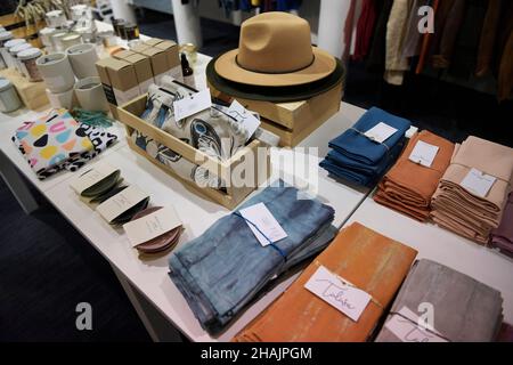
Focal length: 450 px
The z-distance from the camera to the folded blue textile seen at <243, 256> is 71.3 centimetres.
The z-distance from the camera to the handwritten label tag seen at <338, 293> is 66.6 centimetres.
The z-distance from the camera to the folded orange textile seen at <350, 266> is 70.3 centimetres.
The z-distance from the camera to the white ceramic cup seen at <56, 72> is 105.0 centimetres.
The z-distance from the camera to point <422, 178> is 83.8 centimetres.
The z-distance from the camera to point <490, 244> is 78.5 centimetres.
